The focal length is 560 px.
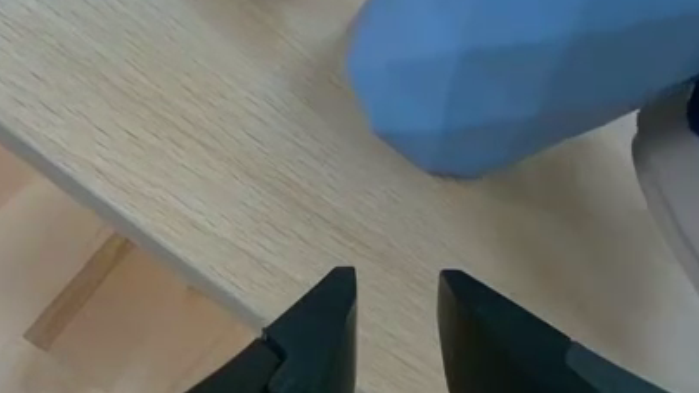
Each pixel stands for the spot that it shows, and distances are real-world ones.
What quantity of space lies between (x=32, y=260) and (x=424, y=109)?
0.193m

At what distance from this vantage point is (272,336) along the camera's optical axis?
75 mm

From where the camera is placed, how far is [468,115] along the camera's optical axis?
15.4 centimetres

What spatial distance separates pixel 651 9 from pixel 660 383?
0.473 ft

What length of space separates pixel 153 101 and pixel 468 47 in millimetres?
81

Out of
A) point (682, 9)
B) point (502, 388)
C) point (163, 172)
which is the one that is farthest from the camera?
point (163, 172)

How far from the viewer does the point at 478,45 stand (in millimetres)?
136

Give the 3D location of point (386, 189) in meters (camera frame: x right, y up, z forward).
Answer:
(0.011, 0.002, 0.170)

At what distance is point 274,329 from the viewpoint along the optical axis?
7.7 centimetres

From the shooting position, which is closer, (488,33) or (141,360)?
(488,33)

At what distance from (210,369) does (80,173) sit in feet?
0.539

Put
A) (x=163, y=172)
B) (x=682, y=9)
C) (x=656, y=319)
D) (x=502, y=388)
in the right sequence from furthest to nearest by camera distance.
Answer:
(x=656, y=319), (x=163, y=172), (x=682, y=9), (x=502, y=388)

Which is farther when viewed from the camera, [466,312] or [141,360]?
[141,360]

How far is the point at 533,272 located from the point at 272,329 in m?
0.132

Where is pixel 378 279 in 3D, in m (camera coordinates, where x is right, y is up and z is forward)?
(0.008, -0.023, 0.157)

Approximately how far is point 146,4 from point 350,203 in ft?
0.260

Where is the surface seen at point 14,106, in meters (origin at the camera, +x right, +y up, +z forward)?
(-0.077, 0.021, 0.128)

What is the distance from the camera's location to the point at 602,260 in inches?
8.11

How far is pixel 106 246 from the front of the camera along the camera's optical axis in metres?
0.266

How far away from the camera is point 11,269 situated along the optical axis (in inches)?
9.58

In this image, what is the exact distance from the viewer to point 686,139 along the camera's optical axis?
0.153m

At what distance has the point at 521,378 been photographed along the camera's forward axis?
0.222 feet

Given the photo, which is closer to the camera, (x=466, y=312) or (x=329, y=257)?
(x=466, y=312)
